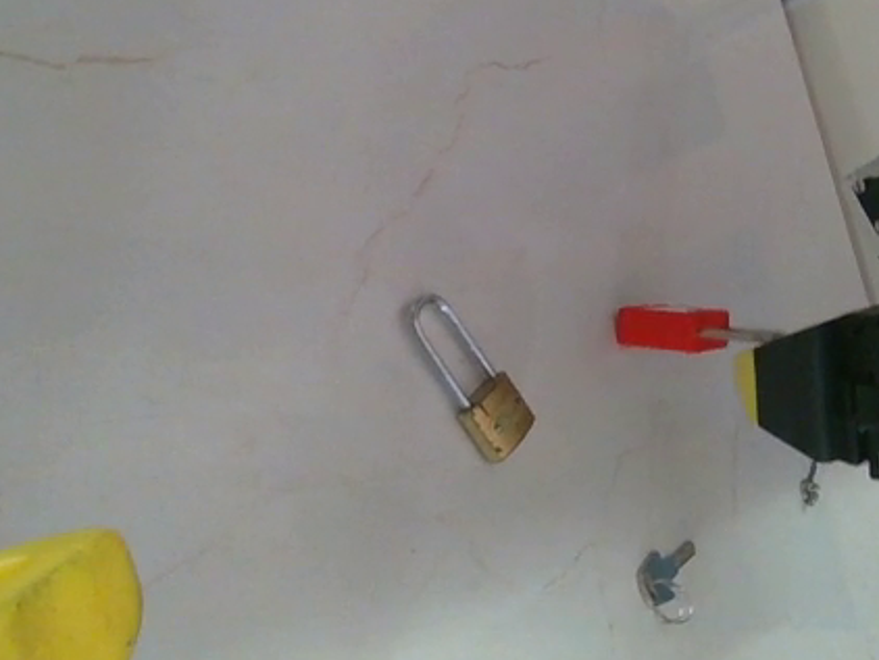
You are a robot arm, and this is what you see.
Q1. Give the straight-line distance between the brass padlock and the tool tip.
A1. 9.5 inches.

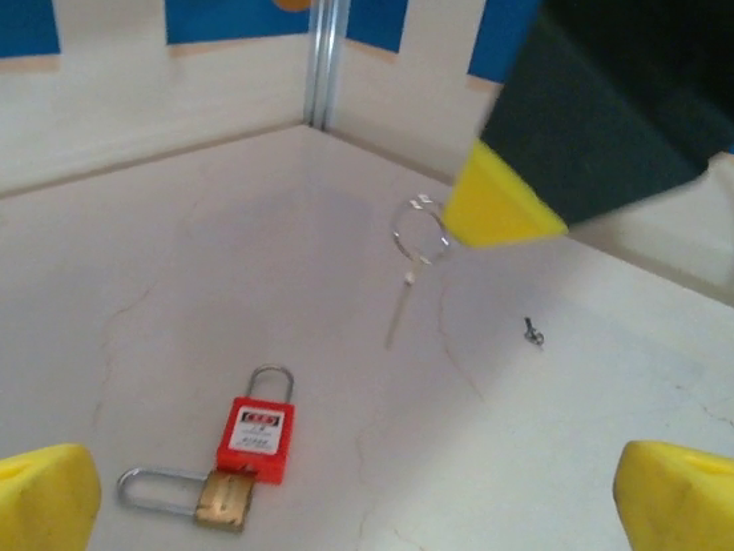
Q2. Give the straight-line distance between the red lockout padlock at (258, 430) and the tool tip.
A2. 8.9 inches.

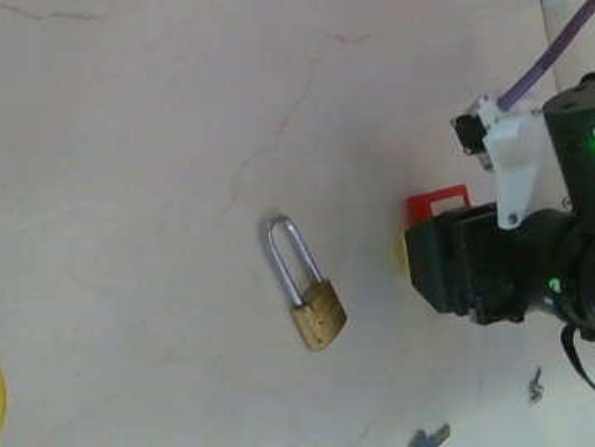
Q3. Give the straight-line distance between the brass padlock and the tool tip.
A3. 10.0 inches.

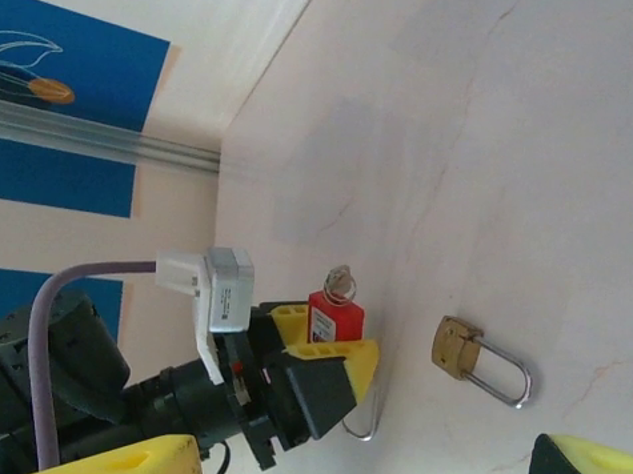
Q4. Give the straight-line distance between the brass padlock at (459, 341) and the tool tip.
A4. 7.9 inches.

